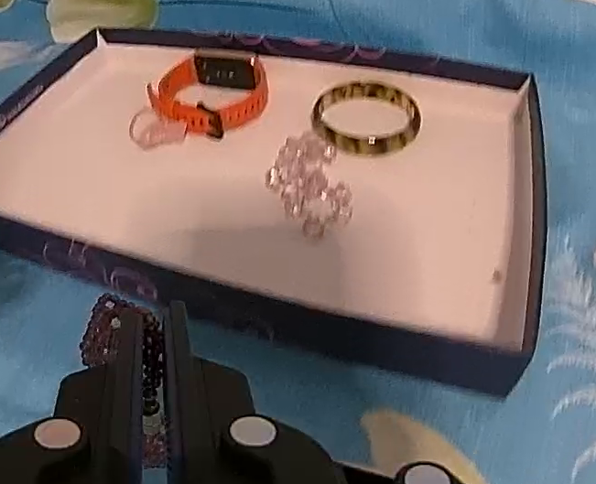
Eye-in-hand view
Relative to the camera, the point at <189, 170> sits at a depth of 0.290 m.
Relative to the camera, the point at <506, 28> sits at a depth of 0.354 m.
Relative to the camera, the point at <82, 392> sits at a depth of 0.089 m.
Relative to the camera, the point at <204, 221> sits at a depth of 0.265 m.
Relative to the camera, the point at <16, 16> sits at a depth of 0.459 m.
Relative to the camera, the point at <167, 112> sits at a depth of 0.309 m.
